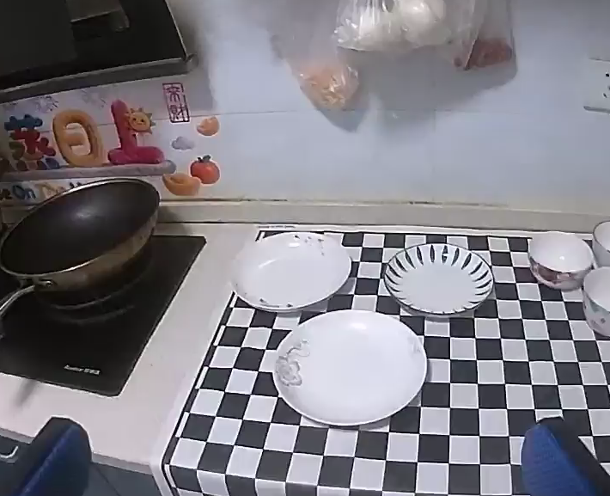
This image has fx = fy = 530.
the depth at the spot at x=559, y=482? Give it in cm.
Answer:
The depth is 9.1 cm.
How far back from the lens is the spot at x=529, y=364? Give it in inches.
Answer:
Roughly 26.9 in from the viewpoint.
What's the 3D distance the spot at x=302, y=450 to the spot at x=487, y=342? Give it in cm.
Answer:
31.4 cm
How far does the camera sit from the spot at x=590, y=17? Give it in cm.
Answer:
Around 69.3 cm.
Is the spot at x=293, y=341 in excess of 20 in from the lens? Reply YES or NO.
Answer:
YES
